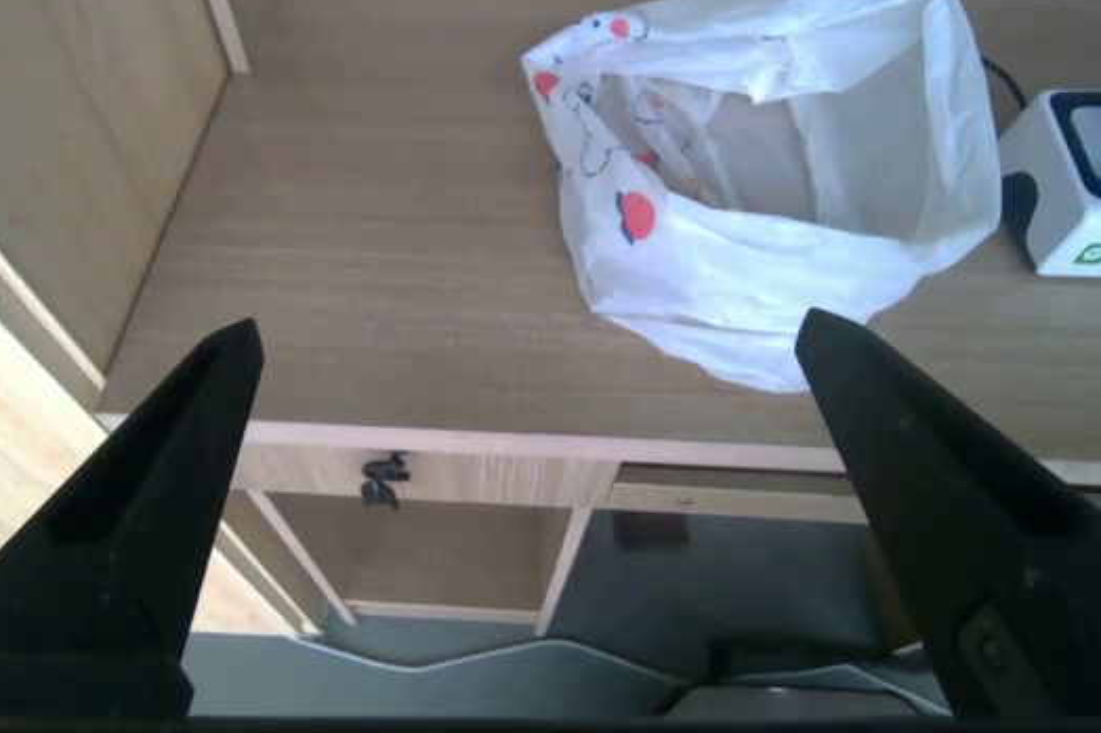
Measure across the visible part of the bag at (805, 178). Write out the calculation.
Physical size ≈ 26.6 cm
Endpoints: (561, 233), (994, 137)
Size in pixels = √((994 - 561)² + (233 - 137)²) = 444 px
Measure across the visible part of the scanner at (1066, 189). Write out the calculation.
Physical size ≈ 12.0 cm
Endpoints: (1066, 91), (1066, 274)
Size in pixels = 274 - 91 = 183 px
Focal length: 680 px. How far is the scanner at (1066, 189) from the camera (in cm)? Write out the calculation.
Distance = focal length · physical size / size in pixels = 680 · 12.0 / 183 = 44.6 cm
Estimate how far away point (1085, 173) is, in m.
0.419
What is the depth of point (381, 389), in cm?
40.8
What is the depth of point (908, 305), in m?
0.448
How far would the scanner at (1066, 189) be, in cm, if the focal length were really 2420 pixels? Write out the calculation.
Distance = focal length · physical size / size in pixels = 2420 · 12.0 / 183 = 158.7 cm
